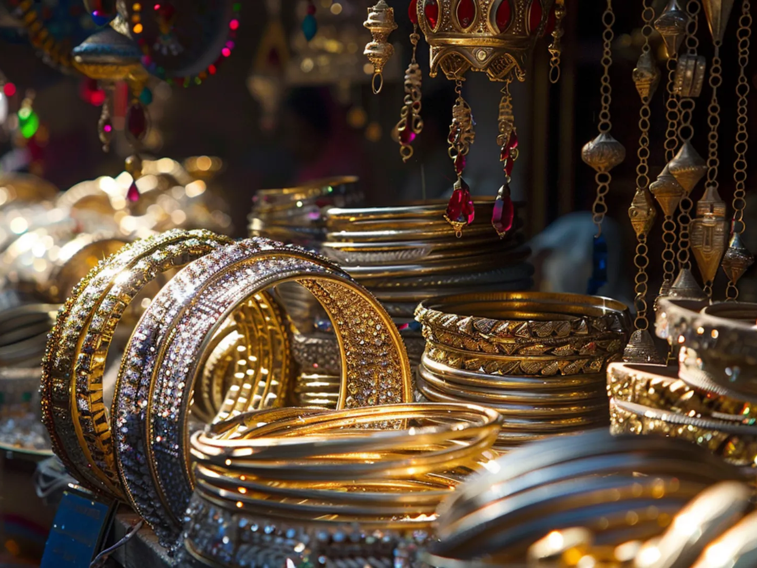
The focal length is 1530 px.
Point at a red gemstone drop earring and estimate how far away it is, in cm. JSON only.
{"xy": [457, 154], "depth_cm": 52.6}
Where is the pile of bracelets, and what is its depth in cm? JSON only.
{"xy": [524, 357], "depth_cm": 49.9}
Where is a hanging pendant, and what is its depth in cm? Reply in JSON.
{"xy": [410, 102], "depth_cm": 53.4}
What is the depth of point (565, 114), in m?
0.600
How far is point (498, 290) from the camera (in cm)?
57.3
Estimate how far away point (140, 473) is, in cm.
49.0
